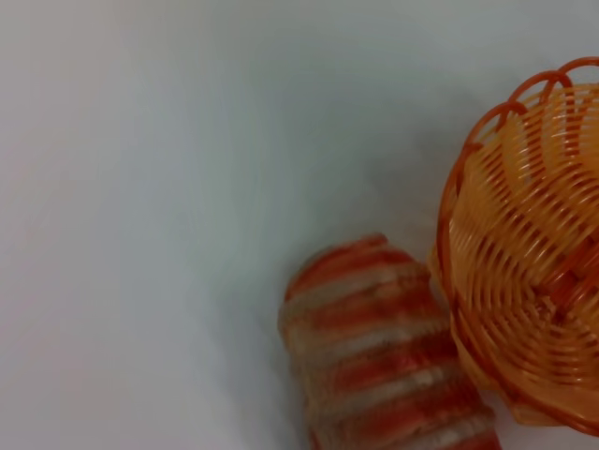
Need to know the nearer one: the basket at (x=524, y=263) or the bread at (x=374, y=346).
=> Between the basket at (x=524, y=263) and the bread at (x=374, y=346), the one more in the foreground is the bread.
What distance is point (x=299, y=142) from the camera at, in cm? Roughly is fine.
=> Looking through the camera, point (x=299, y=142) is about 25 cm away.
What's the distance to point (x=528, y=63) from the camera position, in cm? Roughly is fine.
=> Point (x=528, y=63) appears at a camera distance of 29 cm.
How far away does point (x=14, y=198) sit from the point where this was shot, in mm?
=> Relative to the camera, point (x=14, y=198) sits at a depth of 217 mm.
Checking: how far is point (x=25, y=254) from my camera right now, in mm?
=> Measured from the camera, point (x=25, y=254) is 210 mm away.
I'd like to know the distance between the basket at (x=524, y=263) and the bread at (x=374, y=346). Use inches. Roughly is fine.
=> Going straight from the basket at (x=524, y=263) to the bread at (x=374, y=346) covers 3 in.
